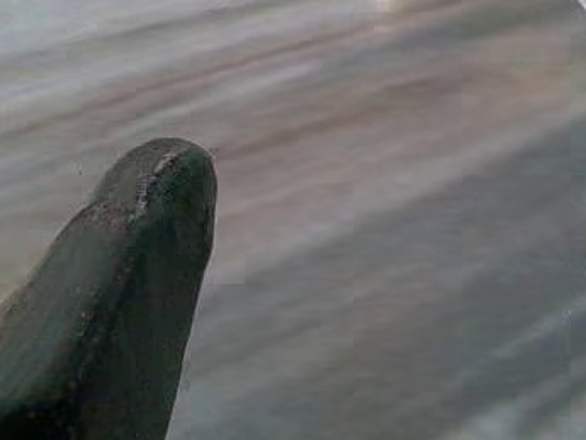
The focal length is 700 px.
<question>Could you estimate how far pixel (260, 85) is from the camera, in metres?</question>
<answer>0.220 metres.</answer>
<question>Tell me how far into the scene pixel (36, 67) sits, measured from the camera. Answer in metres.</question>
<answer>0.236 metres.</answer>
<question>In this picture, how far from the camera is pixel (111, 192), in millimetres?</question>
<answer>85 millimetres.</answer>
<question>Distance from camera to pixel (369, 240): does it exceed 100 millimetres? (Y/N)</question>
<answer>Y.</answer>
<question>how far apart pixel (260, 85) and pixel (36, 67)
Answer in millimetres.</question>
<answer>77 millimetres.</answer>
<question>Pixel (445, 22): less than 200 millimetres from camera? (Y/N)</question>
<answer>N.</answer>
